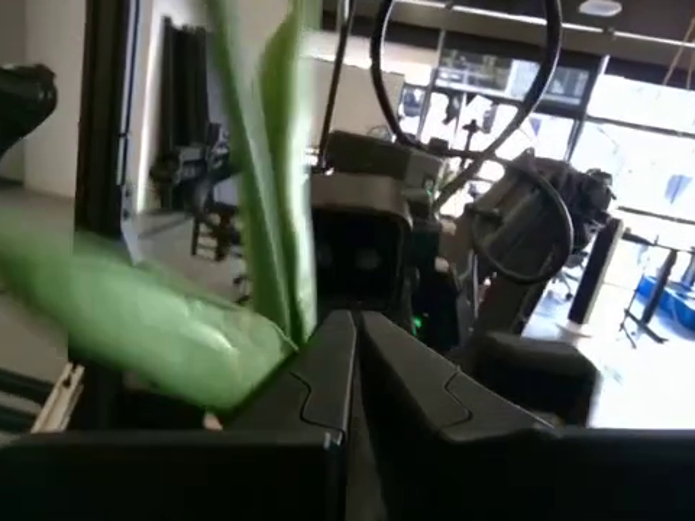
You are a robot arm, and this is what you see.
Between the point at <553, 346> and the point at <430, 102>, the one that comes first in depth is the point at <553, 346>.
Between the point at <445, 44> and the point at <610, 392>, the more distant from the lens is the point at <445, 44>.
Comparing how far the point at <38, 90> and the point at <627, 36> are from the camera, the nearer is the point at <38, 90>.
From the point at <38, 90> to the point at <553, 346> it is 50 cm.
